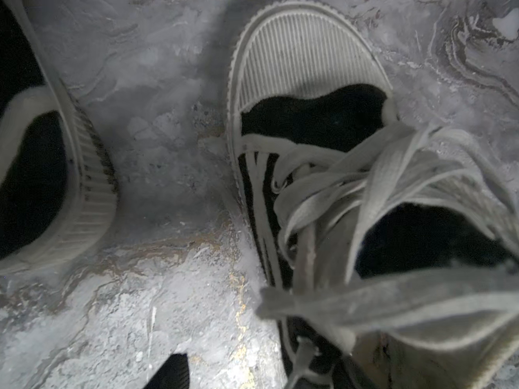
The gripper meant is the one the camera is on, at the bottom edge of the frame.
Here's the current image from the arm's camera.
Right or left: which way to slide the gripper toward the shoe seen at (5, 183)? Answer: The shoe seen at (5, 183)? left.
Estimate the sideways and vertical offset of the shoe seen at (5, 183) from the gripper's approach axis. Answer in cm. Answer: Go 8.7 cm left and 5.9 cm up.
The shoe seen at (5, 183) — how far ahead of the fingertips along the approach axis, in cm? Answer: About 2.3 cm, forward only.
